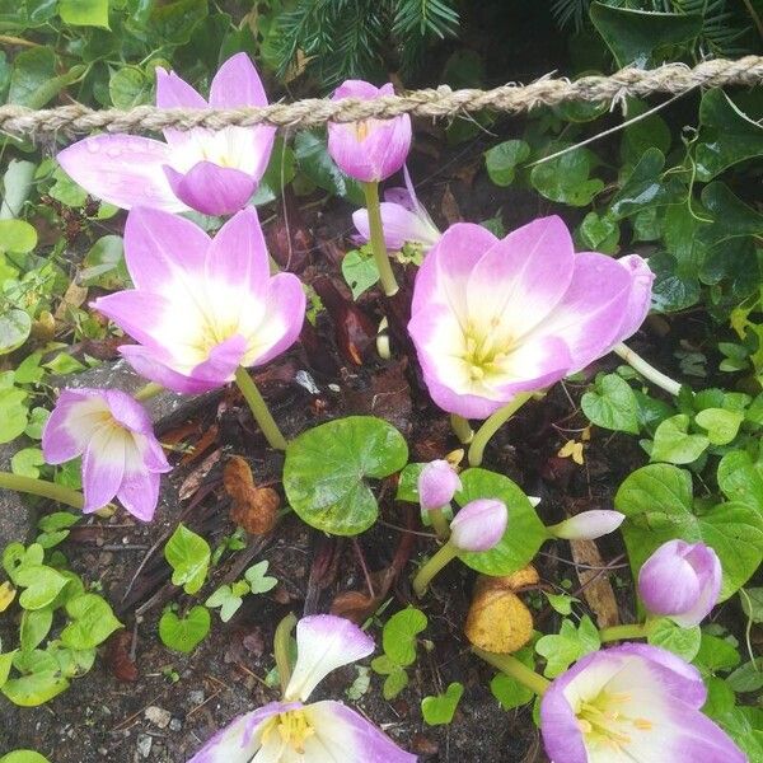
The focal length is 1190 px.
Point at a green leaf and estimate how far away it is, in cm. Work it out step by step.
Pixel: (341, 472)
Opposite edges: (300, 518), (385, 421)
Size in pixels = √((385 - 300)² + (518 - 421)²) = 129 px
True size ≈ 6.1 cm
Distance = focal length · true size / size in pixels = 1190 · 6.1 / 129 = 56.3 cm
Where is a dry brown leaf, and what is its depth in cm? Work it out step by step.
Pixel: (249, 499)
Opposite edges: (228, 459), (267, 532)
Size in pixels = √((267 - 228)² + (532 - 459)²) = 83 px
True size ≈ 4.1 cm
Distance = focal length · true size / size in pixels = 1190 · 4.1 / 83 = 58.8 cm
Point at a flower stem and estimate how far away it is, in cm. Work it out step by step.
Pixel: (379, 239)
Opposite edges: (368, 183), (389, 295)
Size in pixels = √((389 - 368)² + (295 - 183)²) = 114 px
True size ≈ 5.6 cm
Distance = focal length · true size / size in pixels = 1190 · 5.6 / 114 = 58.5 cm
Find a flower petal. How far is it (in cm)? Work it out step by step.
Pixel: (122, 171)
Opposite edges: (62, 150), (186, 206)
Size in pixels = √((186 - 62)² + (206 - 150)²) = 136 px
True size ≈ 6.4 cm
Distance = focal length · true size / size in pixels = 1190 · 6.4 / 136 = 56.0 cm
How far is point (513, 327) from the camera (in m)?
0.526
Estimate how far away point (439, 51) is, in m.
0.746
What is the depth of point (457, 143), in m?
0.750
